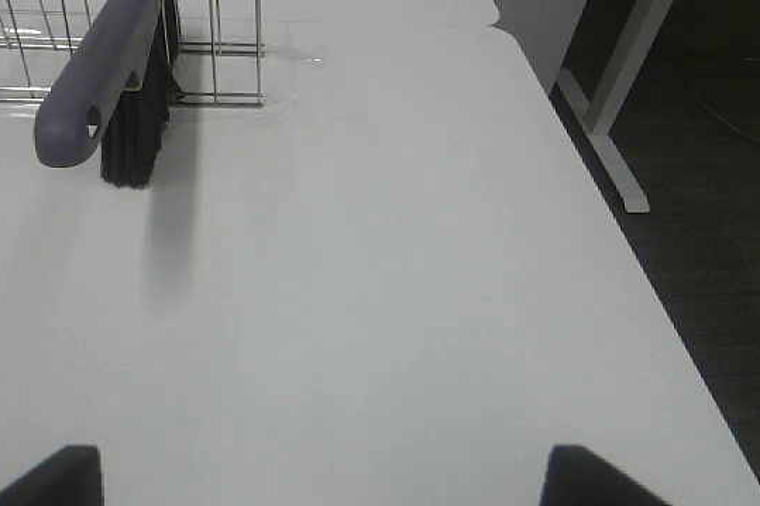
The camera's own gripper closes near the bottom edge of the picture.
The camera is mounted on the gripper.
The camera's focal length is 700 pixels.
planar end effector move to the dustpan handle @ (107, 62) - left 11.1 cm; up 6.2 cm
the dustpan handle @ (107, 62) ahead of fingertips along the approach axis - 31.5 cm
